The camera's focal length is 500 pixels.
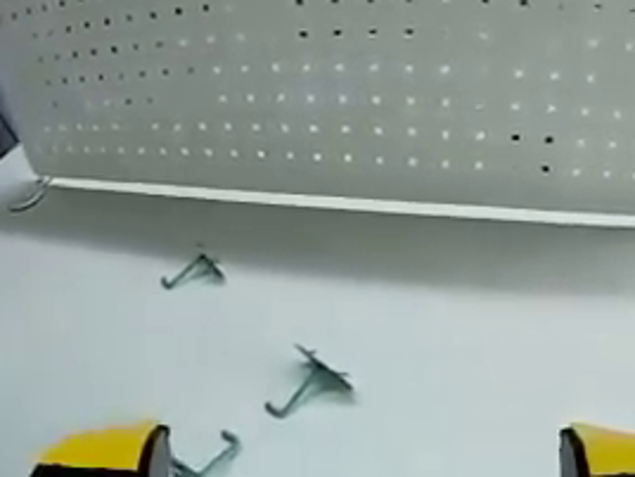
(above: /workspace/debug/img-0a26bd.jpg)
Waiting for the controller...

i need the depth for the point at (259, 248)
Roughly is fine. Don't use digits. Forty centimetres.
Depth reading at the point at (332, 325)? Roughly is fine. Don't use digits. Thirty-three centimetres.
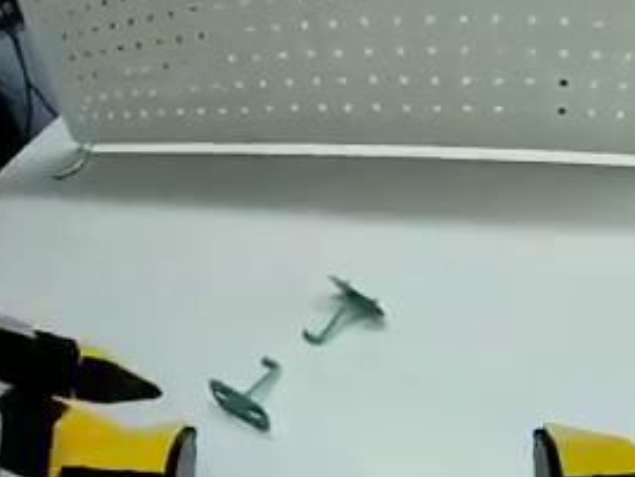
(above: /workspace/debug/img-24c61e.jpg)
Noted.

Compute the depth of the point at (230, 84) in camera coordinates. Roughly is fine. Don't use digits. Forty-four centimetres.
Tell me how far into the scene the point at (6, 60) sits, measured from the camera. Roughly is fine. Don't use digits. Two hundred six centimetres.
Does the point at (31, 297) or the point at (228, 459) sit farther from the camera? The point at (31, 297).
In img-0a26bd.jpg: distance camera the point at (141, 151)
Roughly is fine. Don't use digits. Forty-six centimetres.
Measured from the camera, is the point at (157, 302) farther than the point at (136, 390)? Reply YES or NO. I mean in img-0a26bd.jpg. YES.
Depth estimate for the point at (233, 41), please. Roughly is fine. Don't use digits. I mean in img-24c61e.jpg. Forty-one centimetres.
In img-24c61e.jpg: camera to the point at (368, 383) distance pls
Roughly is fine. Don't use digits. Twenty-eight centimetres.
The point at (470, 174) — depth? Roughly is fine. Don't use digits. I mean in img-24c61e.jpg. Forty centimetres.
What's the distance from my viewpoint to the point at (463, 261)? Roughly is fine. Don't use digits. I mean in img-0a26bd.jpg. Thirty-six centimetres.
